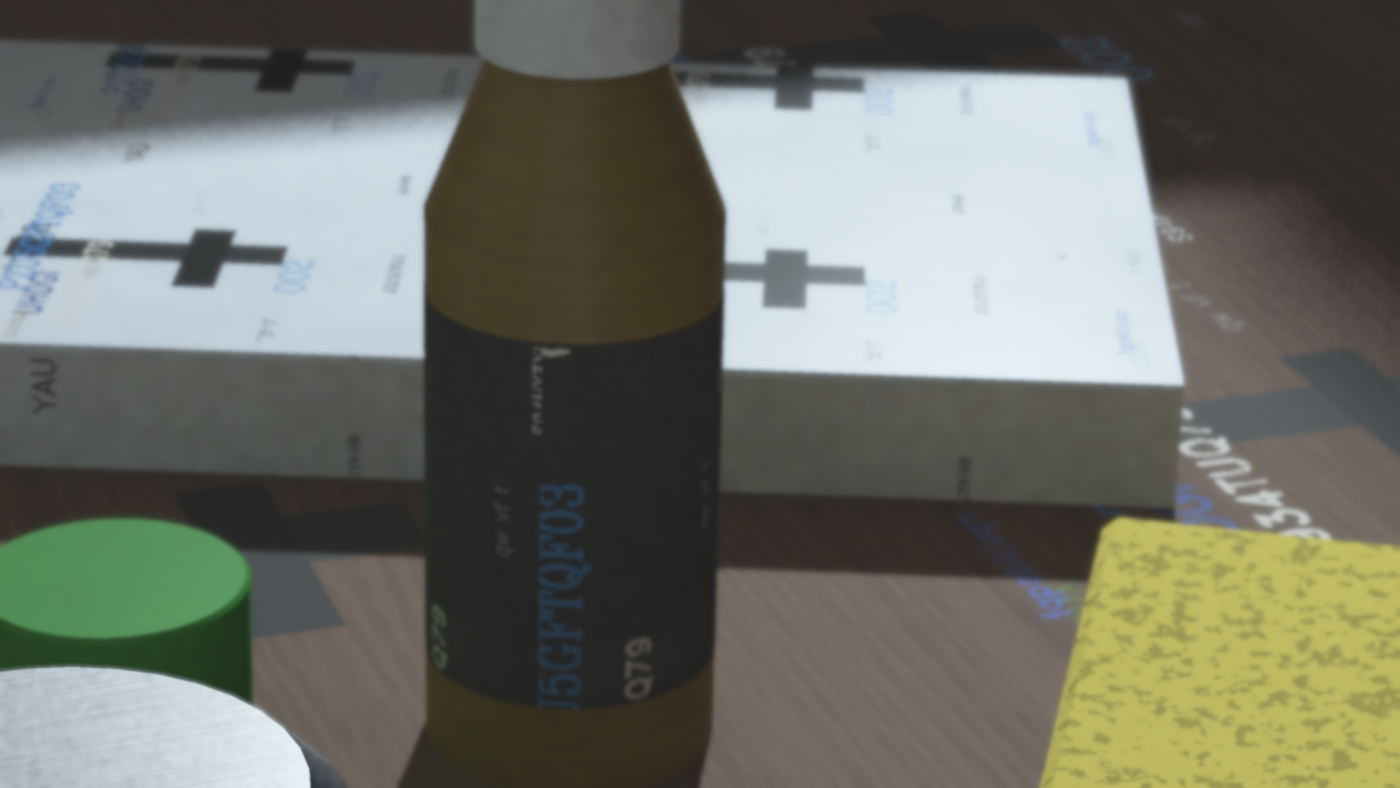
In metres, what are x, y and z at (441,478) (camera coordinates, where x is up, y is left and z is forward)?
(-0.013, 0.039, 0.599)

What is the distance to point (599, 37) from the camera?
568 mm

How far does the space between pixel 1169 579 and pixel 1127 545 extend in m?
0.01

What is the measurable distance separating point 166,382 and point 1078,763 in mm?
227

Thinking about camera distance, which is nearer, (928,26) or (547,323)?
(547,323)

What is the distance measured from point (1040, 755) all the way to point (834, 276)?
5.76 inches

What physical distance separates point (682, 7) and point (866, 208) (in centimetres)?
20.1

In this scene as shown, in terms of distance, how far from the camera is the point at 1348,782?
53.8cm

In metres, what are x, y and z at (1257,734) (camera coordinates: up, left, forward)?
(-0.047, -0.077, 0.550)

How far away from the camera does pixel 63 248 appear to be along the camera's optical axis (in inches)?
29.43

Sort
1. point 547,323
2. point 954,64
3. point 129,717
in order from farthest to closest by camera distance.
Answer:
point 954,64
point 547,323
point 129,717

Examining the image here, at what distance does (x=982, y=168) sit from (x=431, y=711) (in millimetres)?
226

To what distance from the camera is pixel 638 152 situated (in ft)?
1.89

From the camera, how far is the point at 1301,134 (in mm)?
892

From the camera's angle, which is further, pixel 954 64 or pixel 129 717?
pixel 954 64

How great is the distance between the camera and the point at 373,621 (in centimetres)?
66.1

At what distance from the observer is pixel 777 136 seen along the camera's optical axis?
32.03 inches

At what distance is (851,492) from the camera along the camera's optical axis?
2.330 ft

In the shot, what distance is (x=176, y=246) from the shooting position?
2.460 ft

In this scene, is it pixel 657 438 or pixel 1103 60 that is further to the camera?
pixel 1103 60

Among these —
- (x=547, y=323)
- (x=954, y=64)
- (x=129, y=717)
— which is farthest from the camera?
(x=954, y=64)

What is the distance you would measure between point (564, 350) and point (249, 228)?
194 millimetres

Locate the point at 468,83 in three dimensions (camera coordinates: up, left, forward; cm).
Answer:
(6.6, 4.9, 83.9)
